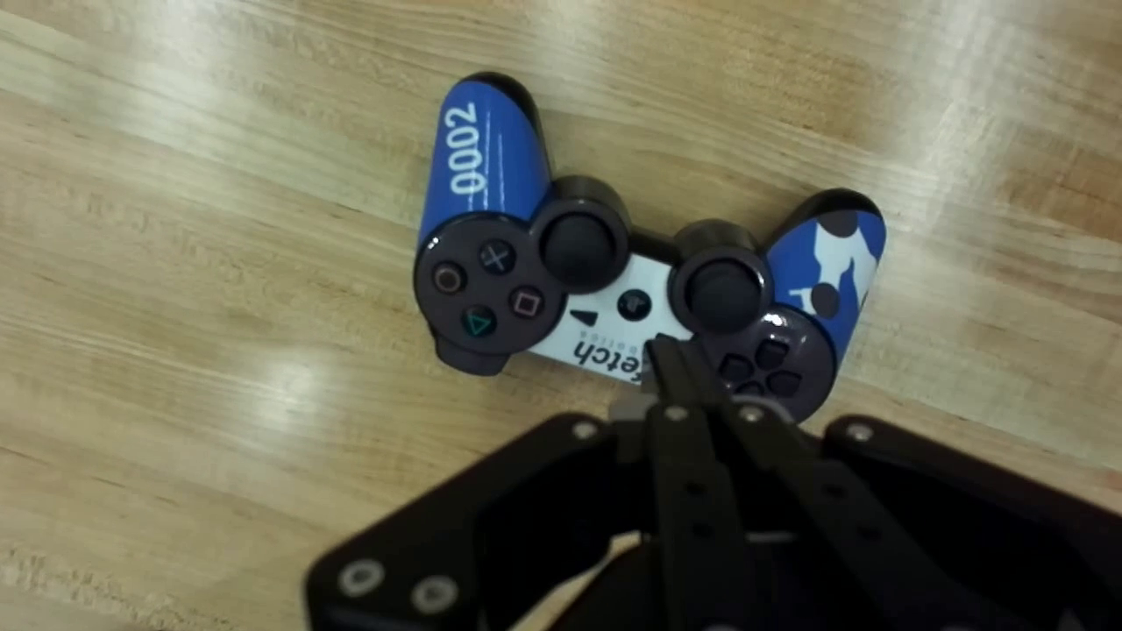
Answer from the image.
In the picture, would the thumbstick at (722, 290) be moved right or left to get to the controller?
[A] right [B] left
B
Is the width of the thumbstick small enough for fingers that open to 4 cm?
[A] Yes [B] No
A
